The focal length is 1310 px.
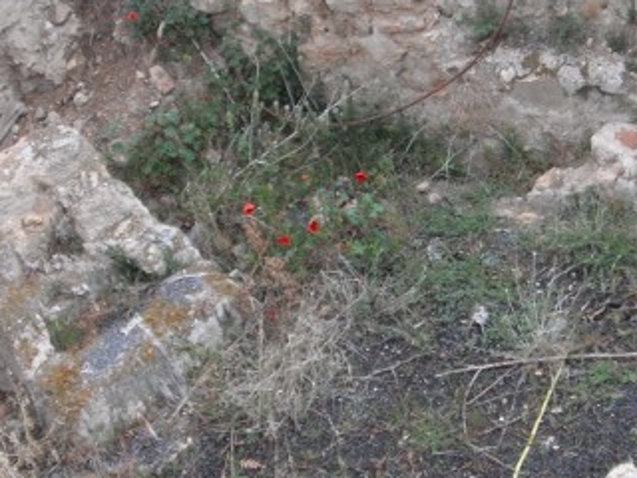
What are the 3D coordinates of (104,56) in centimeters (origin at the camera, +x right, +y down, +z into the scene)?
(-112, -95, 688)

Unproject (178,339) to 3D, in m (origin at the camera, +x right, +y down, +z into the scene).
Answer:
(-0.58, 0.41, 5.38)

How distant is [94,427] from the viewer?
5.17 meters

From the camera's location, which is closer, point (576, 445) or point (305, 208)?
point (576, 445)

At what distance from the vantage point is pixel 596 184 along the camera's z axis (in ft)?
19.2

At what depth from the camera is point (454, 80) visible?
6.48 m

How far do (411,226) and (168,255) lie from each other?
1136mm

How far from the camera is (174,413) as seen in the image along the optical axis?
5.26 metres

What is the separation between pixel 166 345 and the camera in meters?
5.36

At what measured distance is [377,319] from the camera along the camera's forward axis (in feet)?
18.2

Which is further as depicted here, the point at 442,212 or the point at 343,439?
the point at 442,212

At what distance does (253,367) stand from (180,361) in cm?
30

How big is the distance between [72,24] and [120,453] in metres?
2.66

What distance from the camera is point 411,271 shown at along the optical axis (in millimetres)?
5734

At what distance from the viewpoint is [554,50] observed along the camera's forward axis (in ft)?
20.8

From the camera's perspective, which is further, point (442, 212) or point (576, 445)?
point (442, 212)

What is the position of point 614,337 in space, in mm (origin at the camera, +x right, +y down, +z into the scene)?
(1203, 402, 5312)

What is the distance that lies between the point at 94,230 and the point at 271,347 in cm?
99

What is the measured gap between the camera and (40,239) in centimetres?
567

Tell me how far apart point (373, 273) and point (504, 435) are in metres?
1.08

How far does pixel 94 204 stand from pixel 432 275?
4.97 ft
